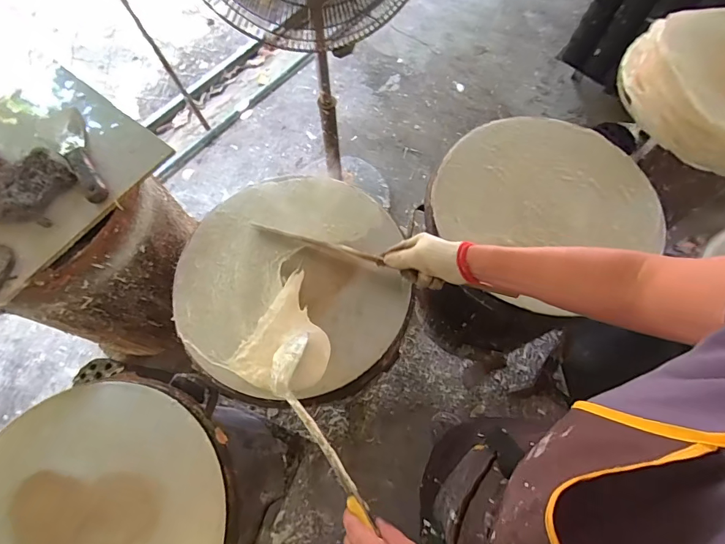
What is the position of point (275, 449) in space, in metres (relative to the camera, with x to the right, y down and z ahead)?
(-0.220, 0.452, 1.008)

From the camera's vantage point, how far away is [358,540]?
0.423 m

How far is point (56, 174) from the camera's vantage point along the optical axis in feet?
2.024

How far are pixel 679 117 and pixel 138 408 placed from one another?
99.9 centimetres

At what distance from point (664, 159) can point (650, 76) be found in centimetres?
21.6

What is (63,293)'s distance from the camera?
648 millimetres

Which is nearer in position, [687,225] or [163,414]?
[163,414]

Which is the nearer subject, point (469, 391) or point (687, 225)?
point (687, 225)

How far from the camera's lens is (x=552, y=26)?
7.053 ft

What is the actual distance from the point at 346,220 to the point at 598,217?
443mm

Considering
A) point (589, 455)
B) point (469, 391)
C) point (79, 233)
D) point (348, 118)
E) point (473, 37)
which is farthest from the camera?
point (473, 37)

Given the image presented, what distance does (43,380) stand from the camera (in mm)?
1418

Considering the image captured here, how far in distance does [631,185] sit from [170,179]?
1.710m

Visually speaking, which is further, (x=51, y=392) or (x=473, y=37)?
(x=473, y=37)

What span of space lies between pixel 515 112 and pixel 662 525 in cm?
203.3

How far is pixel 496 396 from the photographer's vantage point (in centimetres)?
137.6

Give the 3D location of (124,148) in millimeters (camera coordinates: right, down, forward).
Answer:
(-404, -210, 673)

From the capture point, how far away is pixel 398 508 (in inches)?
49.07

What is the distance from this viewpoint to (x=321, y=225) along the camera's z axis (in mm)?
692

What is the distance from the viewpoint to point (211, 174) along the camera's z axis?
1746 mm

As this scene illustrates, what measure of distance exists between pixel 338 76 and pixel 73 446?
182.6 centimetres

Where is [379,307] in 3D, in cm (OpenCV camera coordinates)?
(2.8, 5.7, 64.6)

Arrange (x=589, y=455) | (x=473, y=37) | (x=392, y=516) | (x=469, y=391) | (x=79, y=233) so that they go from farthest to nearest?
(x=473, y=37) → (x=469, y=391) → (x=392, y=516) → (x=79, y=233) → (x=589, y=455)
